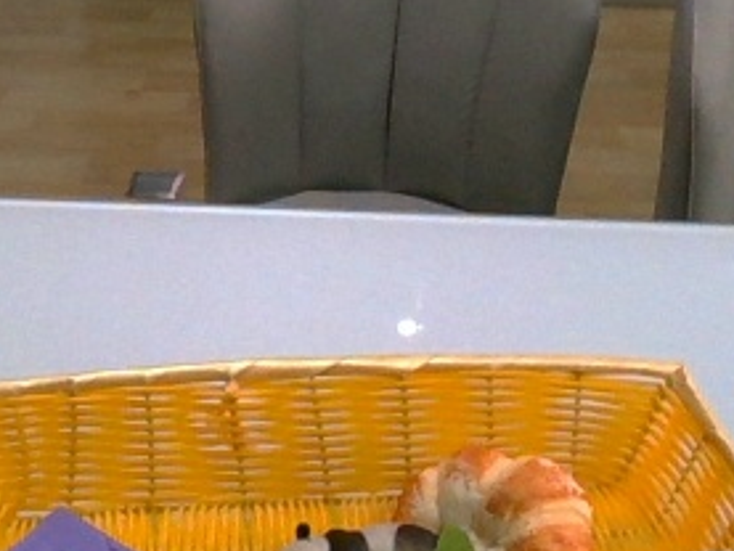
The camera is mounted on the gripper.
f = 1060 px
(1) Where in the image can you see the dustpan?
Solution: I don't see any dustpan in this image.
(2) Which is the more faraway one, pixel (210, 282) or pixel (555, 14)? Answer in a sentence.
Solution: It would be pixel (555, 14).
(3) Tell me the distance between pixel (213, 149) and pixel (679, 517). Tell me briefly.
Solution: Approximately 0.85 metres.
